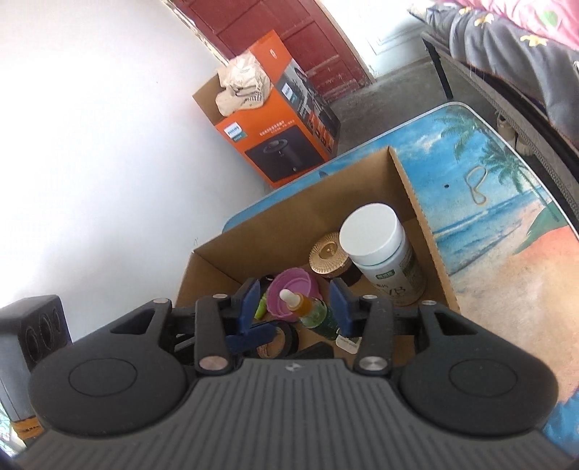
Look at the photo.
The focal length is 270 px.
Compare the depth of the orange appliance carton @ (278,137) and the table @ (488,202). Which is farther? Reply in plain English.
Comparing the orange appliance carton @ (278,137) with the table @ (488,202), the object at greater depth is the orange appliance carton.
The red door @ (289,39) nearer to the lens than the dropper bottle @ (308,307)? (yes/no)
no
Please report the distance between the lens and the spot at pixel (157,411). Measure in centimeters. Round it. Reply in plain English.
From the viewpoint of this photo, the spot at pixel (157,411) is 4 cm away.
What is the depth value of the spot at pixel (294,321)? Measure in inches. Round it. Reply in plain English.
The depth of the spot at pixel (294,321) is 13 in.
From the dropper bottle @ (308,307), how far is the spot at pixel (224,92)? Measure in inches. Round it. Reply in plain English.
The segment joining the dropper bottle @ (308,307) and the spot at pixel (224,92) has a length of 51 in.
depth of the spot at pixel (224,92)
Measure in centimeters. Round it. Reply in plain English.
The range from the camera to the spot at pixel (224,92) is 124 cm.
